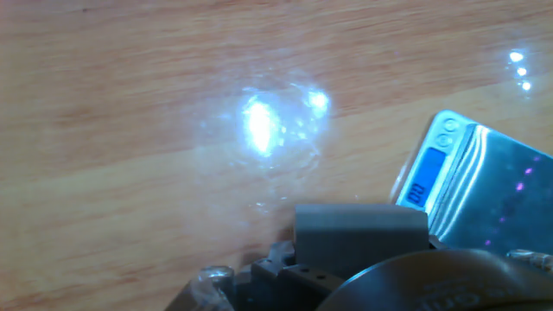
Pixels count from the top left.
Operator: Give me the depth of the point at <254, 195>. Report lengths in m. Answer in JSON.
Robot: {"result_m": 0.30}
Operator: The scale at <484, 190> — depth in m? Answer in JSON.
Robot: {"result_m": 0.29}
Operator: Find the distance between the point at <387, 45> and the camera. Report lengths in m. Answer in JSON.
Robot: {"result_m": 0.31}
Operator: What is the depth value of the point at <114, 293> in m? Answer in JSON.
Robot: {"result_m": 0.29}
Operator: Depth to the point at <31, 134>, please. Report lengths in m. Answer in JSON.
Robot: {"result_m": 0.30}
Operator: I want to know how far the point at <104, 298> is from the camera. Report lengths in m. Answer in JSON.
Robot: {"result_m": 0.29}
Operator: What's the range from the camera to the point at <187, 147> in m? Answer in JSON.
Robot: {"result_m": 0.30}
